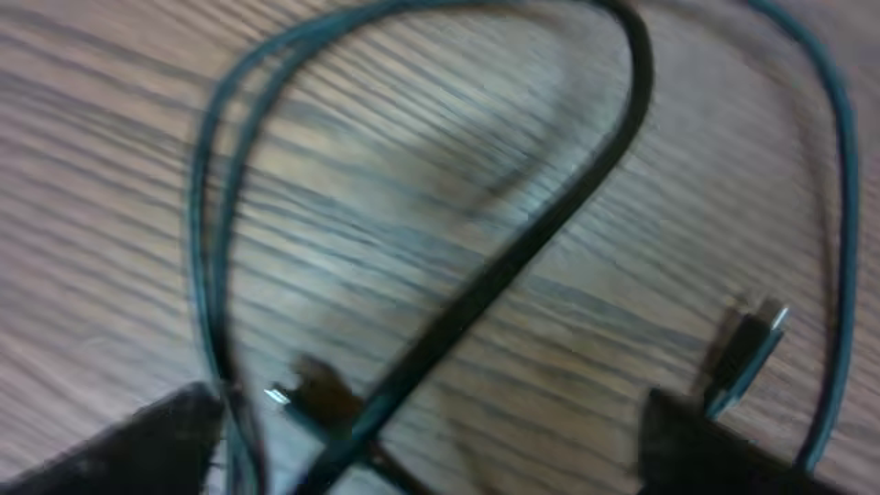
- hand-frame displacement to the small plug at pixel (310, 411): 4 cm left, then 4 cm down, then 4 cm forward.
